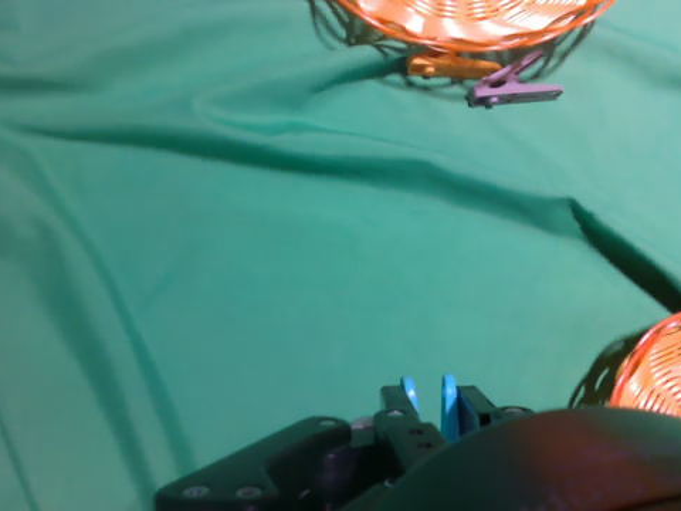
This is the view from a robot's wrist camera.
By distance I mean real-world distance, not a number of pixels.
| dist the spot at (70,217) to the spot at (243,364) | 12 centimeters |
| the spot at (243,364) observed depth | 33 centimeters |
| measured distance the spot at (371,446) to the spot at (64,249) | 24 centimeters |
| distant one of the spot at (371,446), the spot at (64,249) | The spot at (64,249) |
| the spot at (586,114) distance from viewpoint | 40 centimeters |
